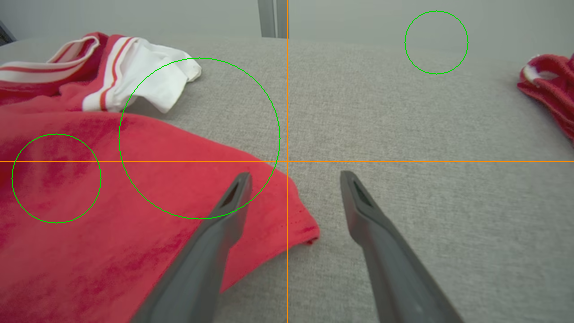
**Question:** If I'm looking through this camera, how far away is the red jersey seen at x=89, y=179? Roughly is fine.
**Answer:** ~0.13 m

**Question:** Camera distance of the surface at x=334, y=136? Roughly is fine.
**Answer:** ~0.17 m

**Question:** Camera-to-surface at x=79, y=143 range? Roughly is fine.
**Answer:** ~0.13 m

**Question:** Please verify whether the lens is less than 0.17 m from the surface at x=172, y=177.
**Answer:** yes

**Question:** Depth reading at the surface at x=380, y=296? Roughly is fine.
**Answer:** ~0.06 m

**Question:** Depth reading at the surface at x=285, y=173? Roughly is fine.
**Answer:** ~0.15 m

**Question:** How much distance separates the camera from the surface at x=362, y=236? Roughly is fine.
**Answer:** ~0.08 m

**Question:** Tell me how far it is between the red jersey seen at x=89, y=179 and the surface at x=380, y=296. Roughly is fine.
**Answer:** ~0.16 m

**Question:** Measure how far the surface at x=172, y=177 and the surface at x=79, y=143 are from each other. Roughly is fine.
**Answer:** ~0.06 m

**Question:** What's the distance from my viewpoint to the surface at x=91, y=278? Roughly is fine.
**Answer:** ~0.10 m

